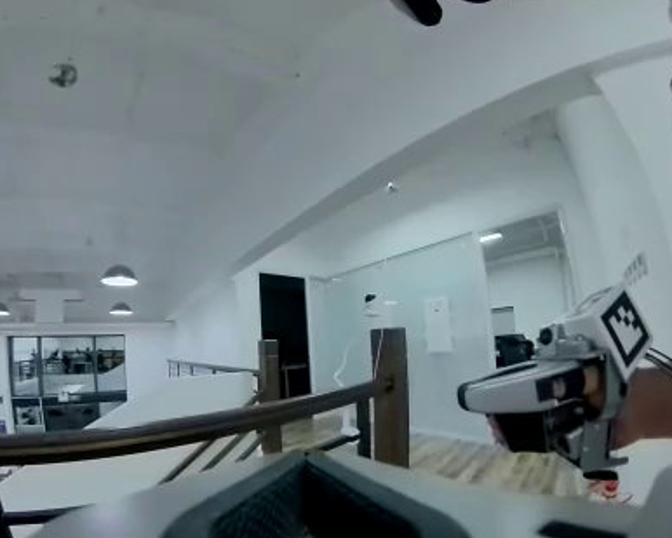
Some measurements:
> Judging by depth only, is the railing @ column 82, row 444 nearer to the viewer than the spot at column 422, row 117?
yes
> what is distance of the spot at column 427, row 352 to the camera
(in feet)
10.4
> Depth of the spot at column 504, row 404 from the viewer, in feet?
0.6
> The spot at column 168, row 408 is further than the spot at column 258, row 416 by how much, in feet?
2.9
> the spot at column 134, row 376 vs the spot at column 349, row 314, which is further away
spot at column 134, row 376
